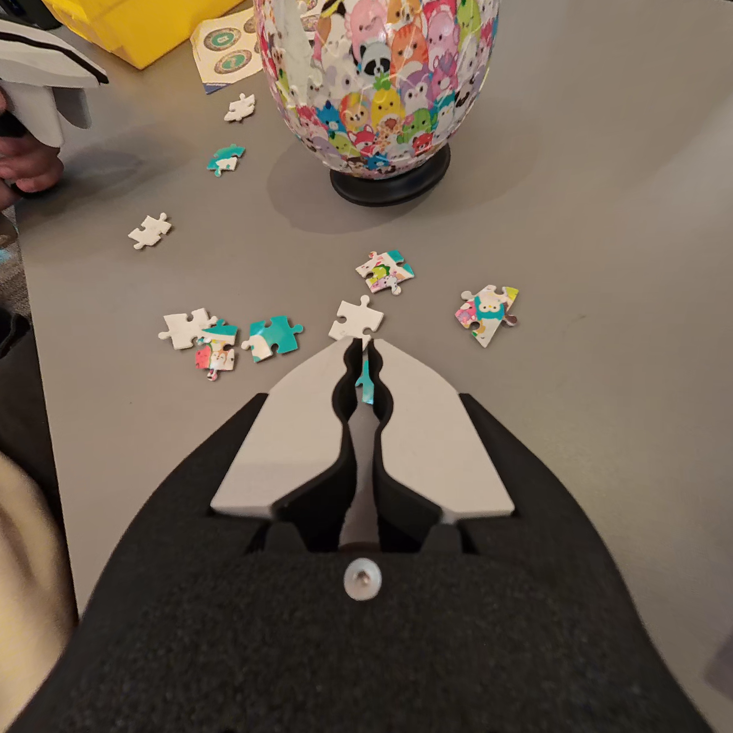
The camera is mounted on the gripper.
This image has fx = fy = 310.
I need to know which is nearer the camera, the spot at (x=378, y=76) or the spot at (x=150, y=117).
A) the spot at (x=150, y=117) B) the spot at (x=378, y=76)
B) the spot at (x=378, y=76)
As seen in the photo, which lies farther from the camera: the spot at (x=391, y=228) or the spot at (x=375, y=161)?
A) the spot at (x=391, y=228) B) the spot at (x=375, y=161)
A) the spot at (x=391, y=228)
I'm trying to figure out if the spot at (x=286, y=378) or the spot at (x=61, y=423) is closer to the camera. Which?
A) the spot at (x=286, y=378) B) the spot at (x=61, y=423)
A) the spot at (x=286, y=378)
Where along the depth axis is the spot at (x=48, y=251), counting from the camera?
A) 603 mm B) 182 mm C) 405 mm D) 272 mm
D) 272 mm
Quick check: how far is the spot at (x=48, y=251) from the spot at (x=391, y=228)?
A) 145 mm B) 210 mm C) 305 mm D) 441 mm
C) 305 mm
